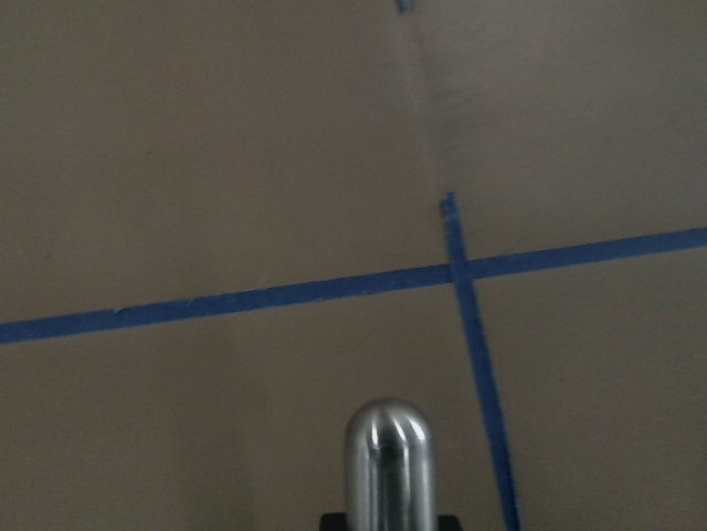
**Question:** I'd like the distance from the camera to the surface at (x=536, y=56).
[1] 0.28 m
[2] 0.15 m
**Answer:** 1

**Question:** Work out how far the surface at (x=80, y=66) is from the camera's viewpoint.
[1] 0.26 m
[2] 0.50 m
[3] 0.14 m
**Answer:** 1

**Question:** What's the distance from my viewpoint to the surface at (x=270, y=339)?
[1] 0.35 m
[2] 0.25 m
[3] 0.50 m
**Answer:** 2

